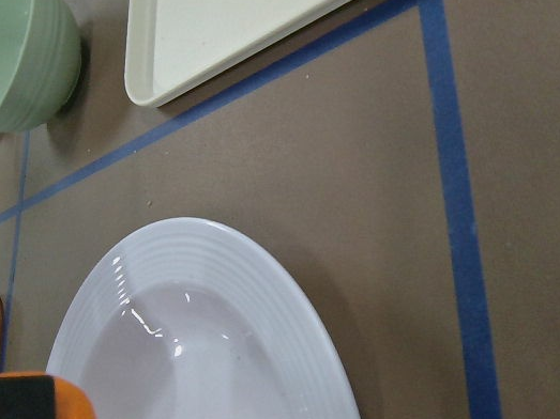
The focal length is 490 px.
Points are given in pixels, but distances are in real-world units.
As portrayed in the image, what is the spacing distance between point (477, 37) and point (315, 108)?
75 mm

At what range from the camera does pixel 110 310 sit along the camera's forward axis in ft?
0.833

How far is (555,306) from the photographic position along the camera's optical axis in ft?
0.494

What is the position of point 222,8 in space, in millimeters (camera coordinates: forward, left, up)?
(290, 34, 117)

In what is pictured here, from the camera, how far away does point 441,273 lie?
0.176 meters

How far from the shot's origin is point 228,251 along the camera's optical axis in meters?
0.199

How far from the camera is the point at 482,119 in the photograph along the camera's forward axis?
0.178m

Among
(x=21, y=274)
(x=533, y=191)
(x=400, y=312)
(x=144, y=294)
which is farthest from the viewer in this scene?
(x=21, y=274)

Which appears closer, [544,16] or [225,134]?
[544,16]

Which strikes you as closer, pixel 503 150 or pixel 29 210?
pixel 503 150

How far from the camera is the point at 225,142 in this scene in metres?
0.271

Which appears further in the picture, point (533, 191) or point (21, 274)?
point (21, 274)

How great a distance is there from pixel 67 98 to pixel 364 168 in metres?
0.301

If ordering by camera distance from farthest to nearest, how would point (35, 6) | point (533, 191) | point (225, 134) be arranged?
1. point (35, 6)
2. point (225, 134)
3. point (533, 191)

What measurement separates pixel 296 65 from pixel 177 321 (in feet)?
0.454

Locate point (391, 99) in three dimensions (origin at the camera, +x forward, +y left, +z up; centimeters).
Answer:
(20.5, -4.6, 4.5)

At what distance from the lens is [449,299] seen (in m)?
0.172

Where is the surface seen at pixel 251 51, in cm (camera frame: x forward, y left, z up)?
(25.6, 1.5, 8.1)

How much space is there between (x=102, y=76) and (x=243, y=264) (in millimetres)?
263

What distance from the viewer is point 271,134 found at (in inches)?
9.77

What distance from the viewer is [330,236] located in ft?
0.694

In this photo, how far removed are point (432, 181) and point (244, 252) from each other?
7.6 centimetres

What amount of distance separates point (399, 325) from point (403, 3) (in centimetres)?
13.3
